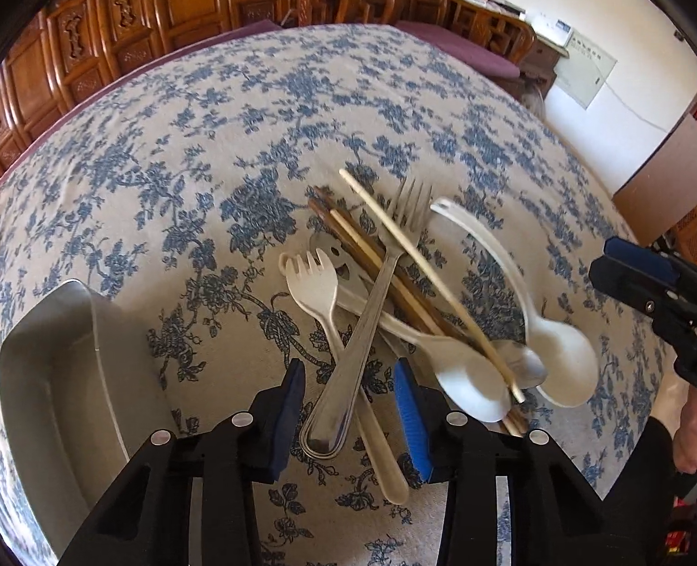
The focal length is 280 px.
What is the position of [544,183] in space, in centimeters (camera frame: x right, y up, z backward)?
(20.5, 10.7, -23.0)

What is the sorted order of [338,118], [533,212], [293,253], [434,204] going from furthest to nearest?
1. [338,118]
2. [533,212]
3. [434,204]
4. [293,253]

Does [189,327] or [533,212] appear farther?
[533,212]

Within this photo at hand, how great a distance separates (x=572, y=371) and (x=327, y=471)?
0.530 feet

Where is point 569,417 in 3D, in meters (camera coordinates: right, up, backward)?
(0.157, -0.093, -0.135)

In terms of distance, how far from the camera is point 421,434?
70 millimetres

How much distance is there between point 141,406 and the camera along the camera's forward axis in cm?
9.5

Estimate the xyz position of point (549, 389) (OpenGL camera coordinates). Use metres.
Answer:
(0.121, -0.062, -0.128)

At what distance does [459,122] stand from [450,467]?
31.2 centimetres

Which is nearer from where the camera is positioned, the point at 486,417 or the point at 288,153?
the point at 486,417

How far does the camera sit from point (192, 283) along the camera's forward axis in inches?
6.00

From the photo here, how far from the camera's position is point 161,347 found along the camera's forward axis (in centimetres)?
13.4

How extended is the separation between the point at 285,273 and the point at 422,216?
4.00 inches

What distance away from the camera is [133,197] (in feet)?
0.578

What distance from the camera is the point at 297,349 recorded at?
14.3 cm

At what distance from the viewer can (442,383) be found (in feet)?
0.411

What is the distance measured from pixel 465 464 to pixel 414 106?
311 mm

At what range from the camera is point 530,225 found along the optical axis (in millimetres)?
200

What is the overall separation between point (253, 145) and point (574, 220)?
1.022 ft

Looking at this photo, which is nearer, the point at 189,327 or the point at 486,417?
the point at 486,417

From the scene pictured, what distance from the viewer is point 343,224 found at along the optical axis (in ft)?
0.568

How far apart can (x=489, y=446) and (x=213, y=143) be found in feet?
0.887

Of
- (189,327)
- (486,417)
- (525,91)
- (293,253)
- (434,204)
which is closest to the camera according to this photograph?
(486,417)
